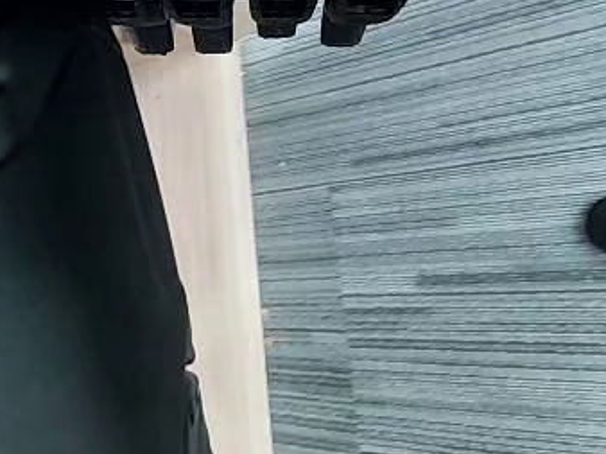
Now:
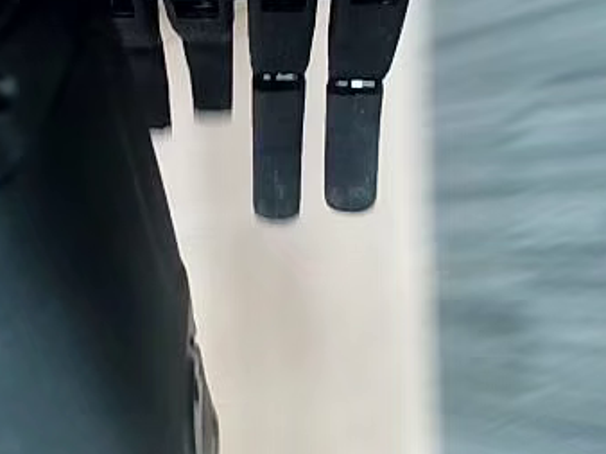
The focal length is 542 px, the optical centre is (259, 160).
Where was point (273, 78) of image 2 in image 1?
moved
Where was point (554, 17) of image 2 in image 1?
[365, 97]
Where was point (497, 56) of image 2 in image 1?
[320, 130]
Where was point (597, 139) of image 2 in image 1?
[403, 208]
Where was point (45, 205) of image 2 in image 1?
on the gripper
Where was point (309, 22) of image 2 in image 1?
on the gripper
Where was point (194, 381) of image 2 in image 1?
on the gripper
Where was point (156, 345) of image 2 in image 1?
on the gripper
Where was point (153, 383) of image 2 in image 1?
on the gripper
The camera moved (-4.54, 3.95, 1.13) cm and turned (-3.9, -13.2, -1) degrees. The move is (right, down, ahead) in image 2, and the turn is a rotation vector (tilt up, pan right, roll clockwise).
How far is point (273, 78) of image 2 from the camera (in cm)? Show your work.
In image 1: it moved, so can't triangulate
Depth by eye ≈ 16.0 cm
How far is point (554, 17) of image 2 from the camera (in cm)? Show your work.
In image 1: (365, 97)
Lens distortion: small
With the camera's turn undone = (365, 97) rotated by (3.9, 13.2, 1) degrees = (507, 56)
Parallax in x = 507 - 554 = -47 px
Pixels from centre = 507 - 259 = 248 px
Depth = (focal length * move right - pixels from centre * move ahead) / parallax = (542 * (-4.54) - 248 * 1.13) / (-47) = (-2460.68 - 280.24) / (-47) = -2740.92 / (-47) = 58.3 cm
